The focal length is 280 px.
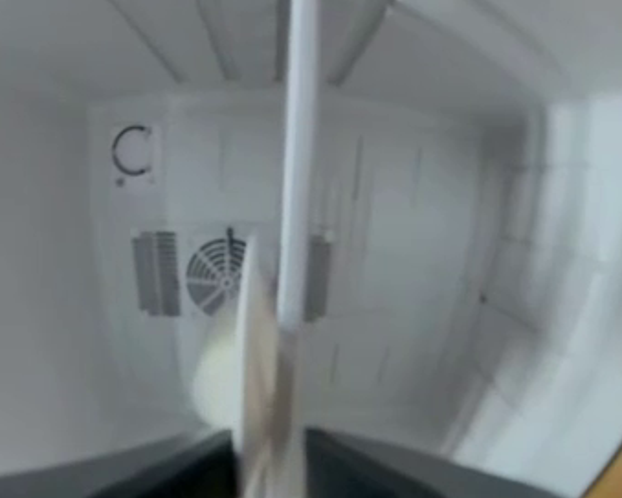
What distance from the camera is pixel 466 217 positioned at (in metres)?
0.263

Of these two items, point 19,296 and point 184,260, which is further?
point 184,260

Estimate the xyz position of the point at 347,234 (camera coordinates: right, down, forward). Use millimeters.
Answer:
(33, -13, 253)

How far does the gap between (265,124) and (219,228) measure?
0.098 m

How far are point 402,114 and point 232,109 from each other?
14.7 centimetres

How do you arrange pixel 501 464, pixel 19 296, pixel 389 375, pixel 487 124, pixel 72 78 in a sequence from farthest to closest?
pixel 389 375 > pixel 487 124 > pixel 501 464 > pixel 72 78 > pixel 19 296

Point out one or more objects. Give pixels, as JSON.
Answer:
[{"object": "plate", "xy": [268, 443]}]

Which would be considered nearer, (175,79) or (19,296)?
(19,296)

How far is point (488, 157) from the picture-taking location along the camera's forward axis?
24.9 centimetres

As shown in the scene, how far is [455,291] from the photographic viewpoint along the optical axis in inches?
10.87

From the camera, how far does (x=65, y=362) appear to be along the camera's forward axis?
15.9 cm

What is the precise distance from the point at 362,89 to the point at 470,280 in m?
0.203

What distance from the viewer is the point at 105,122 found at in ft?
0.666

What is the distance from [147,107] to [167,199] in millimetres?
85

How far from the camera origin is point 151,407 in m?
0.254

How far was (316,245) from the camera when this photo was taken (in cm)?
25.1

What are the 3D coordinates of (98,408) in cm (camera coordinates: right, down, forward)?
(-20.7, 15.1, 19.1)

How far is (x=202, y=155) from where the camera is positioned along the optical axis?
225 mm
